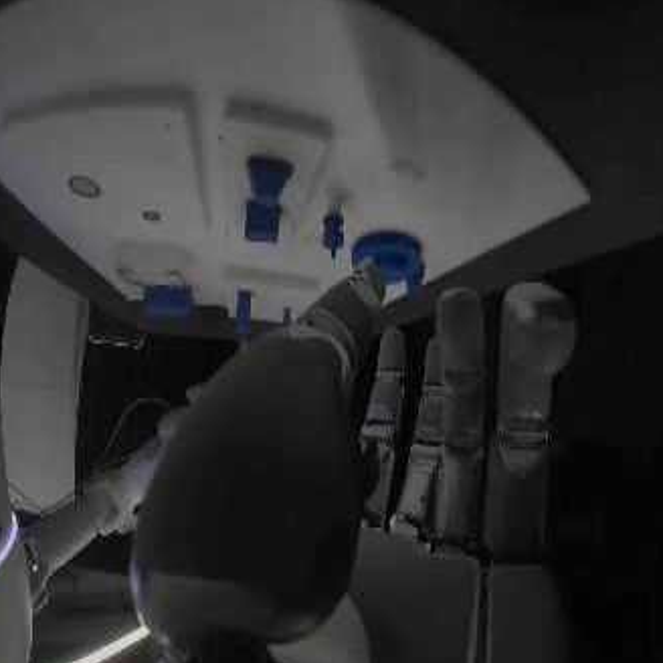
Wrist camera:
camera to the spot at pixel [120, 330] distance pls
(Unit: m) Roughly is fine. Tell me briefly.

Around 1.27 m.

The spot at pixel [178, 306] nearer to the lens than the spot at pixel [524, 134]? Answer yes or no.

No.

What depth does the camera see the spot at pixel [346, 63] at? (Unit: m) Roughly is fine. Tell me briefly.

Roughly 0.09 m.

